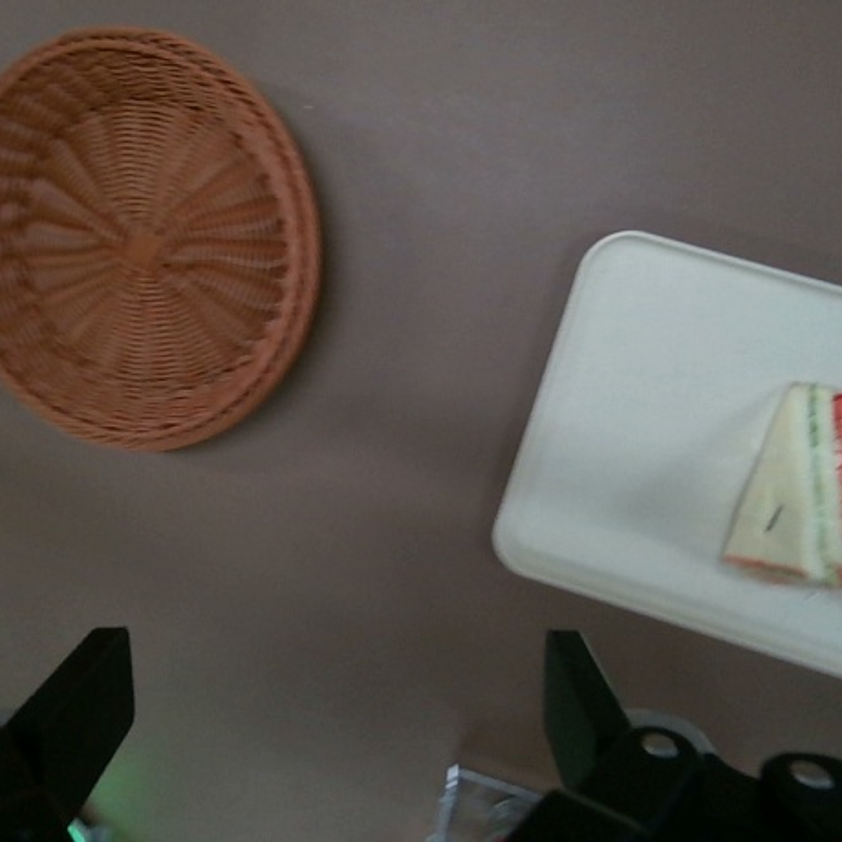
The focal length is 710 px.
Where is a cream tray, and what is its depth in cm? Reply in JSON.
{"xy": [669, 385], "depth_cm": 50.8}
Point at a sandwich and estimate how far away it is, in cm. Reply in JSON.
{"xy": [806, 489], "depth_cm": 47.6}
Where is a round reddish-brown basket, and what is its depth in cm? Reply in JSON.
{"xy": [130, 237], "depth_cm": 54.4}
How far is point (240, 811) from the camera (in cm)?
64.6
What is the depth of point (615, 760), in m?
0.101
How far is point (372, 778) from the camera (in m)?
0.615
